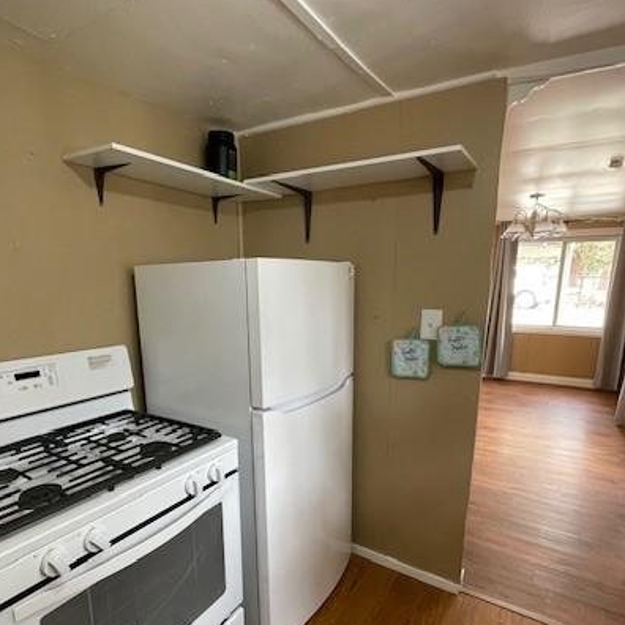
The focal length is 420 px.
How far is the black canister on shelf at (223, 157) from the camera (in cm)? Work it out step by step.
Edge pixels: (221, 129), (221, 176)
Real size ≈ 21.0 cm
Size in pixels = 176 - 129 = 47 px
Distance = focal length * real size / size in pixels = 420 * 21.0 / 47 = 187.7 cm
